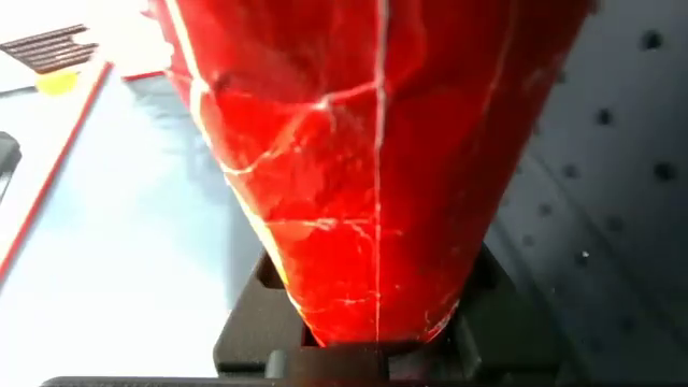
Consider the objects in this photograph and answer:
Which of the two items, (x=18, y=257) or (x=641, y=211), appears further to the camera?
(x=18, y=257)

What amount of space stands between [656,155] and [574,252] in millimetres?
54

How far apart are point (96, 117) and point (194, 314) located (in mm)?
220

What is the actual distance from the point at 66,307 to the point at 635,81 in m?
0.274

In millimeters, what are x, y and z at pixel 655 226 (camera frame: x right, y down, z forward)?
(90, 10, 100)

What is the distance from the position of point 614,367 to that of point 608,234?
0.053m

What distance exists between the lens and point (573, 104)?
121mm

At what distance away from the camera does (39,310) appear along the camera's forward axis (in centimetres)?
19.7

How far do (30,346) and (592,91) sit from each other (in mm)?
280

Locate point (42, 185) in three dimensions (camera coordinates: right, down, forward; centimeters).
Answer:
(-22.2, -0.5, 25.8)

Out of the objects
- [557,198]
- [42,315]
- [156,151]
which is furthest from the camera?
[156,151]

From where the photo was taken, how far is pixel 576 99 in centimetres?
11.8

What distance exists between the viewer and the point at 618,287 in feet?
0.391

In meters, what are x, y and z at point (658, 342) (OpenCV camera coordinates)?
(0.099, 0.047, 0.110)

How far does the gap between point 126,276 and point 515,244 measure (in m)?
0.218

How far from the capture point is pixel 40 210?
24.3cm

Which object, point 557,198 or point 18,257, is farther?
point 18,257

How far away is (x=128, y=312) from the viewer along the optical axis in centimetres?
19.1

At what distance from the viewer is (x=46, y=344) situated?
185mm

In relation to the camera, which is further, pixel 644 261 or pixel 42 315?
pixel 42 315

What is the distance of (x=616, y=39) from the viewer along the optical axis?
9.9 cm

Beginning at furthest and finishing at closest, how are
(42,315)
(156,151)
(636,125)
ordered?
(156,151), (42,315), (636,125)

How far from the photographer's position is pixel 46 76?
0.665 meters
